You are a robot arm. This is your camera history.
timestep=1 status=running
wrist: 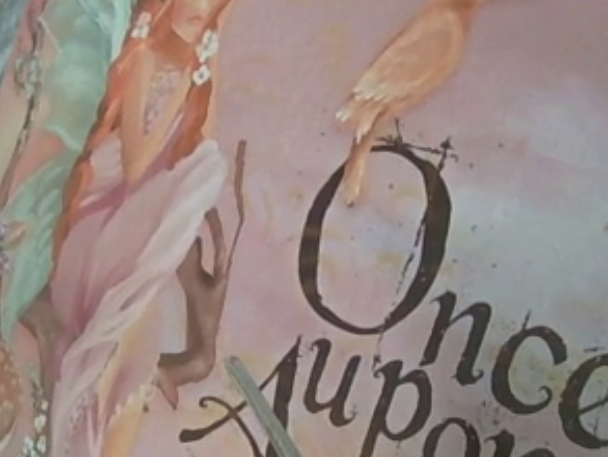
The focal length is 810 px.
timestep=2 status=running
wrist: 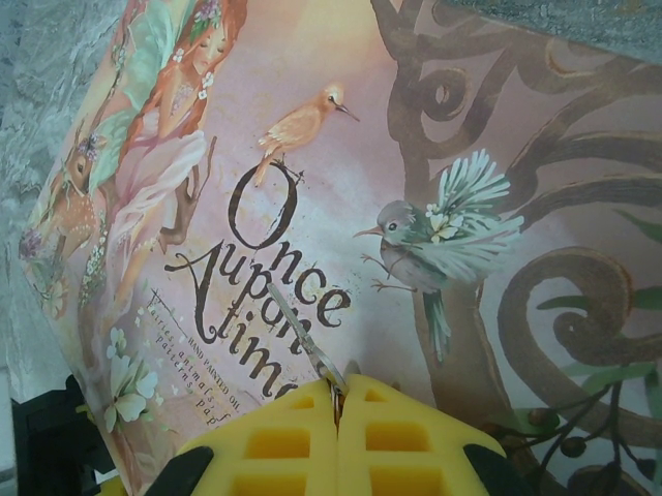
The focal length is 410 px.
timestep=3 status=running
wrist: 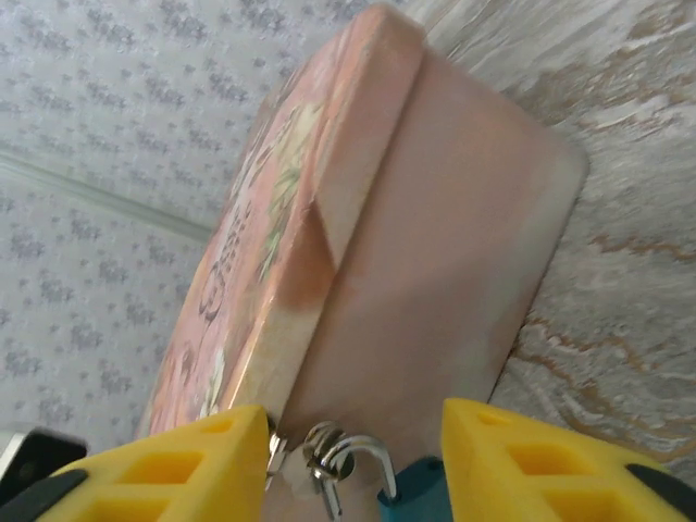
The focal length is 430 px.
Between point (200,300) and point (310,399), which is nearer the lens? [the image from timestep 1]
point (310,399)

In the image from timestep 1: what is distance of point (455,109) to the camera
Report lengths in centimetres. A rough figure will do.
11

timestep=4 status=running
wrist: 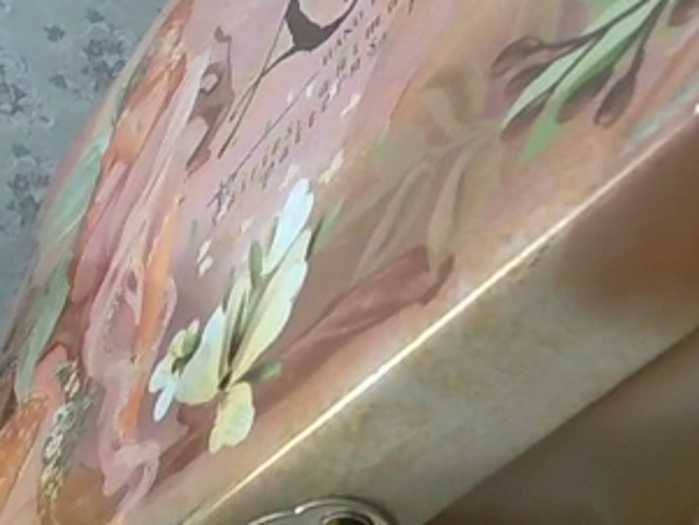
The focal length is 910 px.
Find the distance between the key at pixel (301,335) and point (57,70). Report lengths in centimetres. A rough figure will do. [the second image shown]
47

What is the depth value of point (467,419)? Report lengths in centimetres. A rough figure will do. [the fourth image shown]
7

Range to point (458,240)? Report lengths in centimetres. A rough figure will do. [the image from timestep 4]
7

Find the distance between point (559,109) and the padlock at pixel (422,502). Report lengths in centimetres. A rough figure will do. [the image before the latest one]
14

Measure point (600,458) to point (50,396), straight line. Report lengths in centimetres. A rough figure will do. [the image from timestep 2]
20

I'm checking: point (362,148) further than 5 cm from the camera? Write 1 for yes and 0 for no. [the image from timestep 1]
1

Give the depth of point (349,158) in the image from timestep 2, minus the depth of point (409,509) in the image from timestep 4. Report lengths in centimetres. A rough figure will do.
3

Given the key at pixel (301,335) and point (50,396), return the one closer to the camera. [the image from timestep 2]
key at pixel (301,335)

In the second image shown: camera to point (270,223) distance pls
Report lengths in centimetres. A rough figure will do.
13

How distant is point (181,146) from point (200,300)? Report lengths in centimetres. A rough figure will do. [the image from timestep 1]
3

